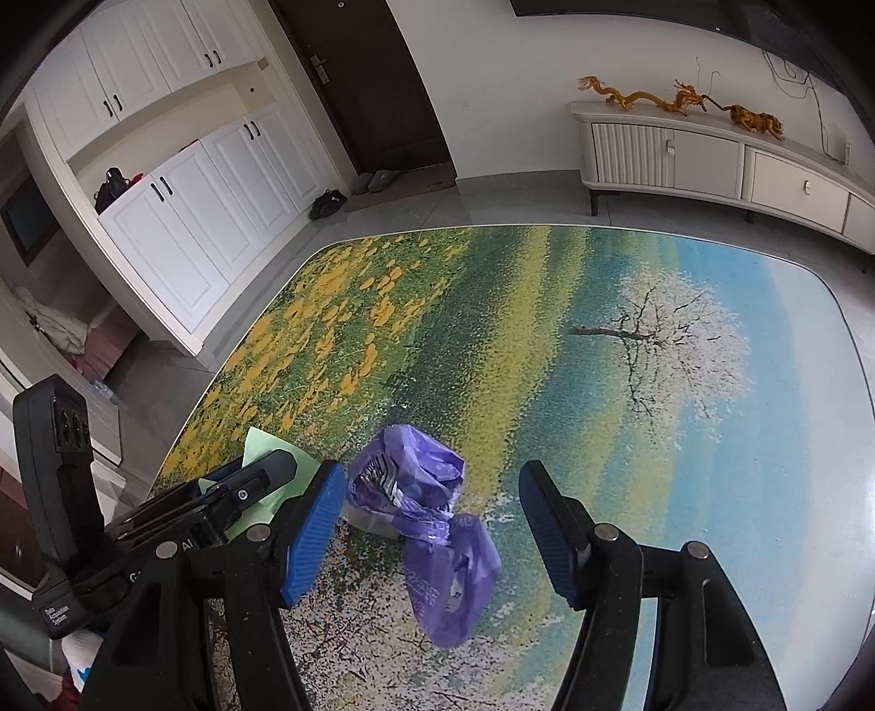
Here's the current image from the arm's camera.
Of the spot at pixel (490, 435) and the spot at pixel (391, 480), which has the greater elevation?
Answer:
The spot at pixel (391, 480).
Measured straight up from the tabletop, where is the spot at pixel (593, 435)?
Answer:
0.0 cm.
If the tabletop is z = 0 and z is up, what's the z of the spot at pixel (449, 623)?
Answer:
3.1 cm.
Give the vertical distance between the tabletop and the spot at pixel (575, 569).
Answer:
6.7 cm.
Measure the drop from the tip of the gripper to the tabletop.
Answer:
3.4 cm.
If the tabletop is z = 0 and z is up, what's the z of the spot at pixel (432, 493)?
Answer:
3.9 cm.
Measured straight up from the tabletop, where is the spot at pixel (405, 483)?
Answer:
4.3 cm.
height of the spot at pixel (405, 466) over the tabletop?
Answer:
4.7 cm.
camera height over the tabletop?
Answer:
15.2 cm.
